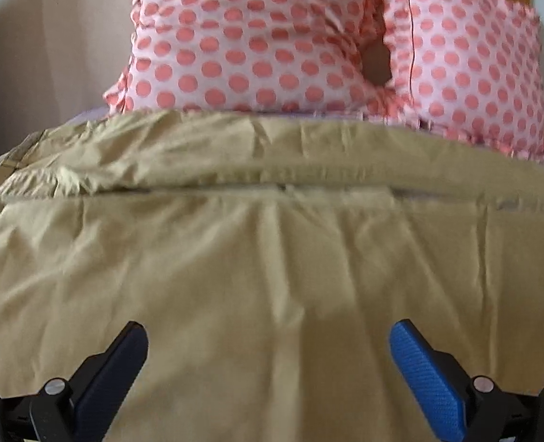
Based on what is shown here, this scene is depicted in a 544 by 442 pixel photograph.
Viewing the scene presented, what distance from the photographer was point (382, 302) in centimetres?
15.3

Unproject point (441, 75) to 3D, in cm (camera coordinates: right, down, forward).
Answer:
(29.3, -25.9, 40.3)

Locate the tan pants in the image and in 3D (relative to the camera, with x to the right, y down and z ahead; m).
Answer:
(262, 237), at (-0.006, 0.011, 0.193)

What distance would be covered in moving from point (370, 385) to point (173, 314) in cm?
10.5

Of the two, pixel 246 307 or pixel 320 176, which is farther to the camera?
pixel 320 176

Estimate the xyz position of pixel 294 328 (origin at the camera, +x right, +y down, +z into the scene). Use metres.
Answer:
(0.011, 0.054, 0.139)

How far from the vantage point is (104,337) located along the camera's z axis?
4.90 inches

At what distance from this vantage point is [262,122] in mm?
355

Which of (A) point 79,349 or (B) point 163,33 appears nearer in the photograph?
(A) point 79,349

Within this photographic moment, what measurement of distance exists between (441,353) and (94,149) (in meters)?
0.361

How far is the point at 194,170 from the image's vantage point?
0.227m

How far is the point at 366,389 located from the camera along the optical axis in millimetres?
112

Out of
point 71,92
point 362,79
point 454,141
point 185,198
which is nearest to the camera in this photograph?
point 185,198

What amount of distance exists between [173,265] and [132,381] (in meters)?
0.090

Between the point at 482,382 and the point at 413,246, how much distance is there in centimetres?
14.2

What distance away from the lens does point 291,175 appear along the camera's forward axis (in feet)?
0.784

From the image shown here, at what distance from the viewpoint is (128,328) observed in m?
0.094

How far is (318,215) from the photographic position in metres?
0.216
